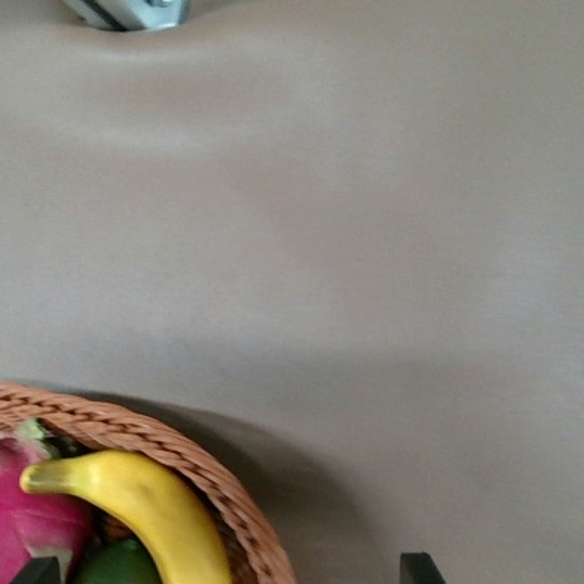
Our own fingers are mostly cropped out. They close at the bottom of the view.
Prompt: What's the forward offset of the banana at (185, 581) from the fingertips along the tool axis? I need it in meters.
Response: 0.124 meters

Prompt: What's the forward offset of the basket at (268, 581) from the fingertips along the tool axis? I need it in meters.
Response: 0.098 meters

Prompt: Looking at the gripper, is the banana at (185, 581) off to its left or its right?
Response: left

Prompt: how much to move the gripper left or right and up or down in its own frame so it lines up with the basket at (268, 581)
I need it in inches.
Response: right: 0.4 inches and down: 2.2 inches

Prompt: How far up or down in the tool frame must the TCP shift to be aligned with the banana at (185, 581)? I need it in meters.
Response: down: 0.070 meters

